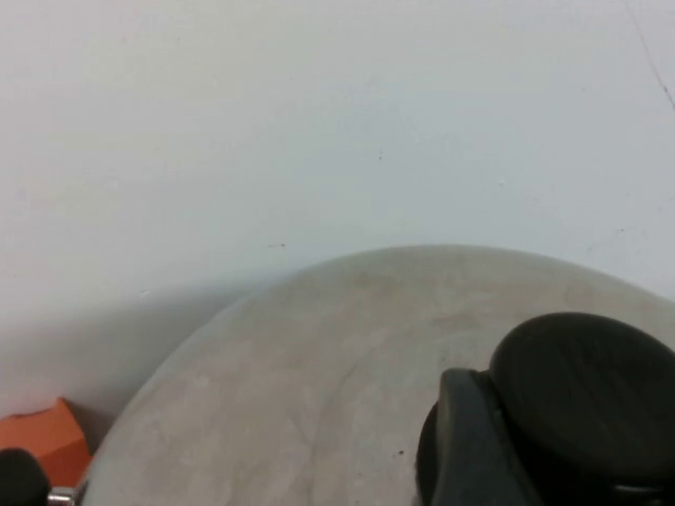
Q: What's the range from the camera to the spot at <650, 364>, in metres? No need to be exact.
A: 0.10 m
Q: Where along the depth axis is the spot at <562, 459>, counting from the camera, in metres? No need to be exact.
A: 0.09 m
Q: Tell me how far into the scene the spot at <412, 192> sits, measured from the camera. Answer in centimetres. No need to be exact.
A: 35 cm
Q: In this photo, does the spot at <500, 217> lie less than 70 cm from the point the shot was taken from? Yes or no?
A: yes
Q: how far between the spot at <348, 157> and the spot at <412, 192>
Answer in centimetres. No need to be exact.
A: 5 cm
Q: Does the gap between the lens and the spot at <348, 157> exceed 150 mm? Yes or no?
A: yes
